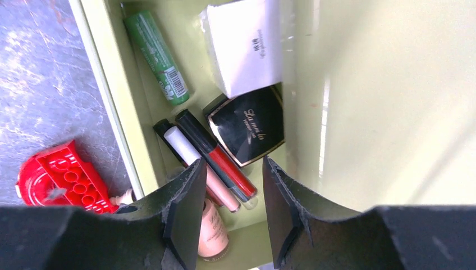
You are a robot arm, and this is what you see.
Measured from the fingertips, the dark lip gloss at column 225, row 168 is 6 centimeters away.
